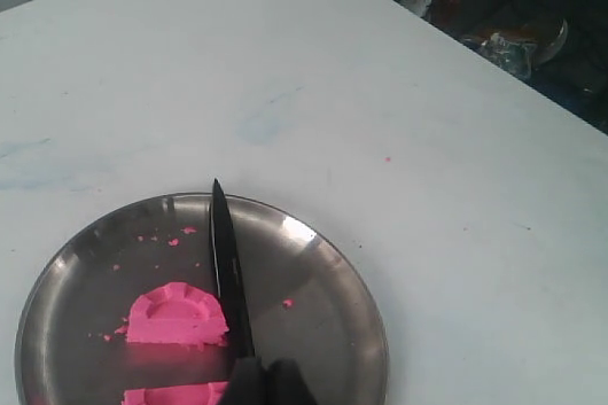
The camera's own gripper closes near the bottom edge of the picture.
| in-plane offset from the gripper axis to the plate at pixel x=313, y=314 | right 4.1 centimeters and down 13.3 centimeters |
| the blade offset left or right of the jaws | left 2.6 centimeters |
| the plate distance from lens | 44.6 centimeters |
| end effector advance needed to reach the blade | 30.7 centimeters |
